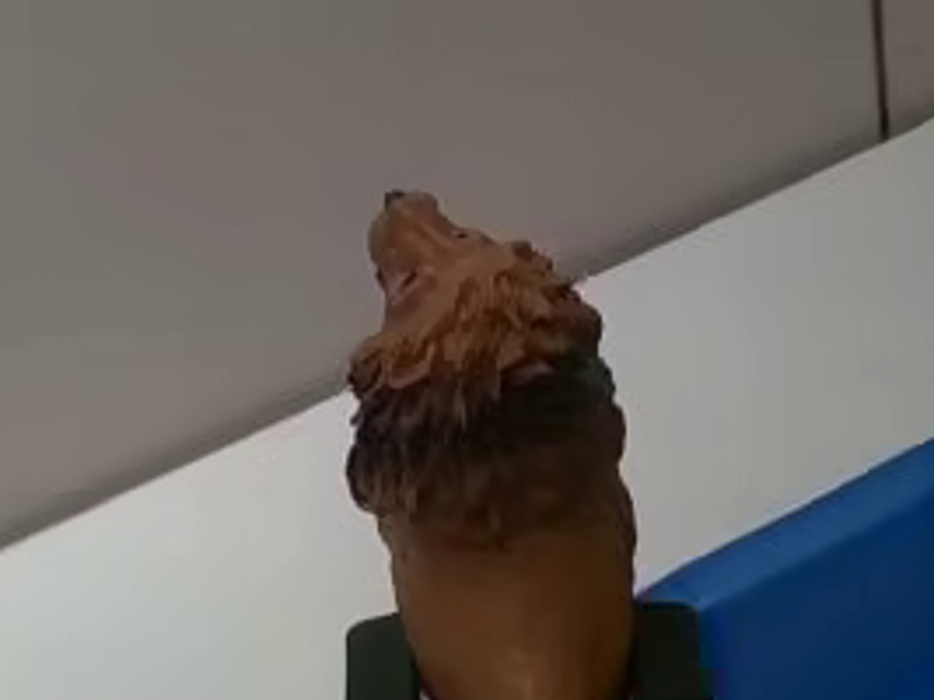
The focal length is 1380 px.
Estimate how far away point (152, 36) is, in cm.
42.3
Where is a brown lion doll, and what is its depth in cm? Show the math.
Position in the image: (487, 446)
Edges: (394, 578), (631, 552)
Span in the image = √((631 - 394)² + (578 - 552)²) = 238 px
Actual span ≈ 2.8 cm
Distance from the camera = focal length · actual span / span in the image = 1380 · 2.8 / 238 = 16.2 cm
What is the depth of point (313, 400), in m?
0.512
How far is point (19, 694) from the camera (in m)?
0.421
